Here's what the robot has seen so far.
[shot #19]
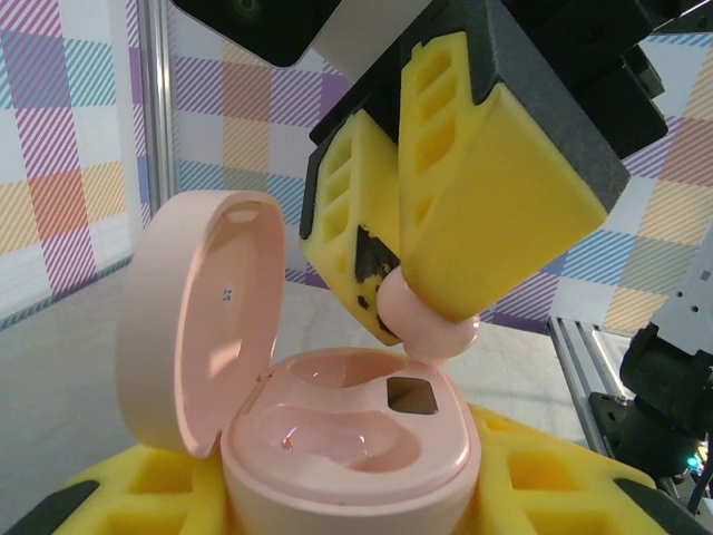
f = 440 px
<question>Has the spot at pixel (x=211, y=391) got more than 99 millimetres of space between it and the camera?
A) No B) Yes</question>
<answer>A) No</answer>
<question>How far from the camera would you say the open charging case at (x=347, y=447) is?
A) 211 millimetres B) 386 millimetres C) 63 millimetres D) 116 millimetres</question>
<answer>C) 63 millimetres</answer>
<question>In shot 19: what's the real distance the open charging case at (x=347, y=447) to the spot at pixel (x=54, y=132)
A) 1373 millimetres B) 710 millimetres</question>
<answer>B) 710 millimetres</answer>
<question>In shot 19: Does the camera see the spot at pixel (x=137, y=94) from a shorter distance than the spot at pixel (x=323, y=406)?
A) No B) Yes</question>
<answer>A) No</answer>
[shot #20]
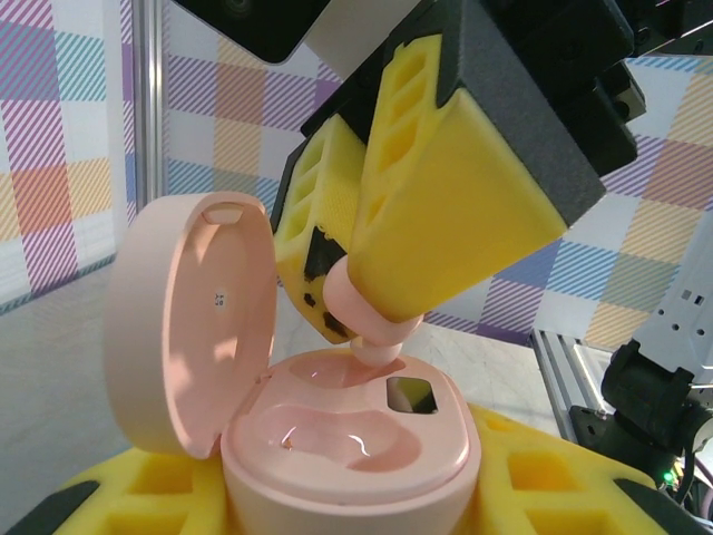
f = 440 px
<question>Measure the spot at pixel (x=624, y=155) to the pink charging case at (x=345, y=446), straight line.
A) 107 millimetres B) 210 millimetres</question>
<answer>A) 107 millimetres</answer>
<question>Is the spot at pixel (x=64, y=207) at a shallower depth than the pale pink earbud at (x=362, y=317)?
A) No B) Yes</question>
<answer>A) No</answer>
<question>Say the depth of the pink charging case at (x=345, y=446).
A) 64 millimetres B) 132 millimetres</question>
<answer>A) 64 millimetres</answer>
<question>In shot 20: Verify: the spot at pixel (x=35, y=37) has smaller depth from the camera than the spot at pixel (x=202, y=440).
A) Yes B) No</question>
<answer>B) No</answer>
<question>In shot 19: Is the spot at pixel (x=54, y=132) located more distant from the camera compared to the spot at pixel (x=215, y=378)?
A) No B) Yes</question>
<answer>B) Yes</answer>
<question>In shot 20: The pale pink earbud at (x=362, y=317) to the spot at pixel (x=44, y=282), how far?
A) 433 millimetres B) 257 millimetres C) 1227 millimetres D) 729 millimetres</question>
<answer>D) 729 millimetres</answer>
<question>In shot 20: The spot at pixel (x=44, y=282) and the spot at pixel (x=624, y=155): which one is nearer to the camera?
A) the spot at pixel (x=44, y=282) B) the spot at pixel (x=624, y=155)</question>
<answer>B) the spot at pixel (x=624, y=155)</answer>
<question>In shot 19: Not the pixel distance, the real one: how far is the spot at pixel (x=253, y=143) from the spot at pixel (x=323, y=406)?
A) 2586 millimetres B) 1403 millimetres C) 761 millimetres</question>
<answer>C) 761 millimetres</answer>
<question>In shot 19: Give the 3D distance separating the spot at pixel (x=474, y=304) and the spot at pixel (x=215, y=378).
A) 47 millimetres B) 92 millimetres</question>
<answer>A) 47 millimetres</answer>
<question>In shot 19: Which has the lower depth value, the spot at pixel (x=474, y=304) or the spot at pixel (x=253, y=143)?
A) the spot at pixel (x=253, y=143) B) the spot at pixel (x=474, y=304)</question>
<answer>B) the spot at pixel (x=474, y=304)</answer>
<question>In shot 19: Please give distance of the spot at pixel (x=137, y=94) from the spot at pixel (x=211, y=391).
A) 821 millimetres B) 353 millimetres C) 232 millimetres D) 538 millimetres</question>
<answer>A) 821 millimetres</answer>
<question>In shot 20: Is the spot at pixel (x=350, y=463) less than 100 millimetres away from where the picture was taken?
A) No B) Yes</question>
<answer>B) Yes</answer>
